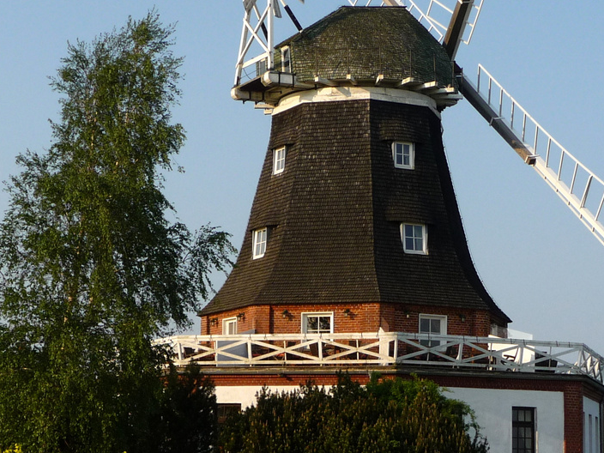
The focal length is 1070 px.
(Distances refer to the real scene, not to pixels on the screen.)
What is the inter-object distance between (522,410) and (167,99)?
1437cm

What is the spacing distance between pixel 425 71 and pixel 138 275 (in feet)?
47.7

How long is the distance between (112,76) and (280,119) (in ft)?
38.7

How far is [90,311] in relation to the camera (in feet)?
85.3

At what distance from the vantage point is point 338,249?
3499 centimetres

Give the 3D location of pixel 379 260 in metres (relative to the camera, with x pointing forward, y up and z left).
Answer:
(34.50, -1.10, -2.48)

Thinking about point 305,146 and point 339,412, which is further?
point 305,146

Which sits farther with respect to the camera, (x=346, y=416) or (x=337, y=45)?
(x=337, y=45)

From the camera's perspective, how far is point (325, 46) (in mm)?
36986

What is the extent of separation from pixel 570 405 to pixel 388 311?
20.6 feet

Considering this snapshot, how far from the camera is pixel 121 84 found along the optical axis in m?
27.7

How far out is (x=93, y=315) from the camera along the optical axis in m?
25.9

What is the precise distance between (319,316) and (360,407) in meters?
6.76

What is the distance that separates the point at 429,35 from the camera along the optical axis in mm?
38472

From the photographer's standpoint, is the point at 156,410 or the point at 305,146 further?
the point at 305,146

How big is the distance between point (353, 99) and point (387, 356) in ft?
31.8

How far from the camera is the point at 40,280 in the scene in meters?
26.1

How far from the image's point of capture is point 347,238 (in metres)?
35.0

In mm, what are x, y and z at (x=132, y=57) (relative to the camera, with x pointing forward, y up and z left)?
(28188, 4419, 4438)

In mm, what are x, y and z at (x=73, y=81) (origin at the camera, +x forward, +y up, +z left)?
(27764, 3734, 5918)

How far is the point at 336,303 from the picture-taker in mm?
34074
